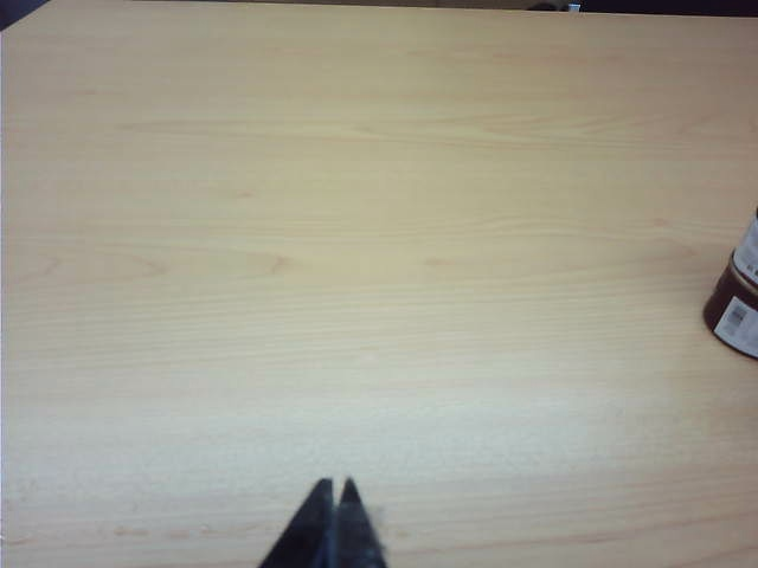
[request] Could you tell me how far to the left or right the can @ column 730, row 312 is from the fingers, in millimetres? Just the number. Count right as positive.
[reply] 181
[request] The can @ column 730, row 312 is how far from the camera, in millimetres? Just the number.
[reply] 274
